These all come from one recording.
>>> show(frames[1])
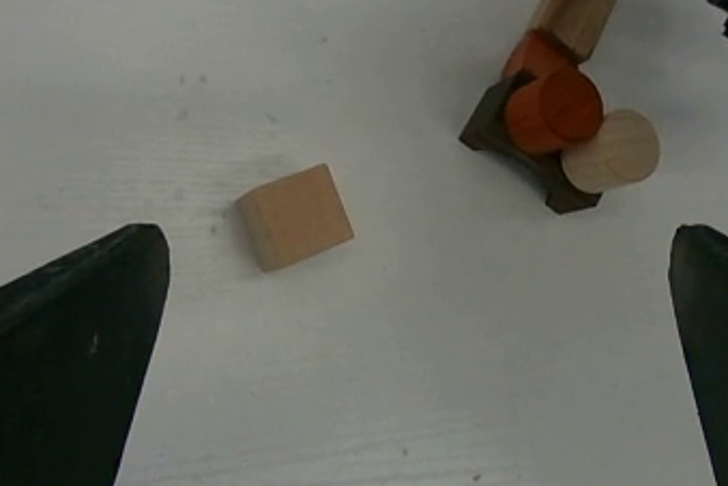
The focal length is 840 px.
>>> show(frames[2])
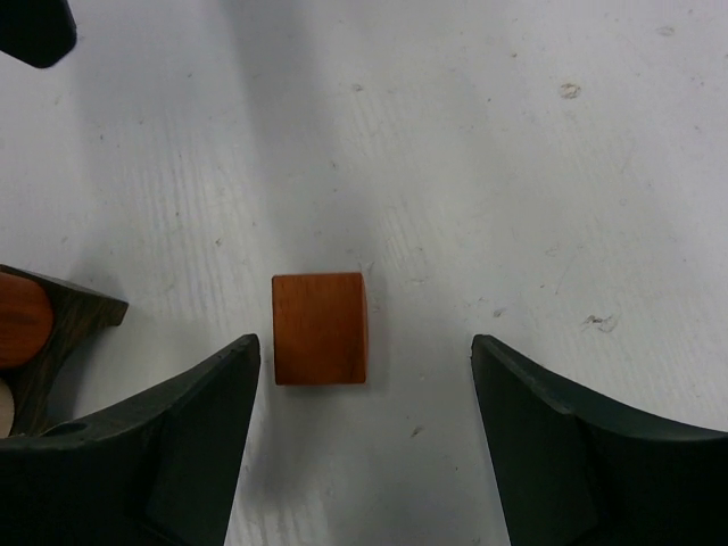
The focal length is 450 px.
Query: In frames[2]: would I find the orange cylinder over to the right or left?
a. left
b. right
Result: a
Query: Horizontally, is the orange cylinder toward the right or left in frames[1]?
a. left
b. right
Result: b
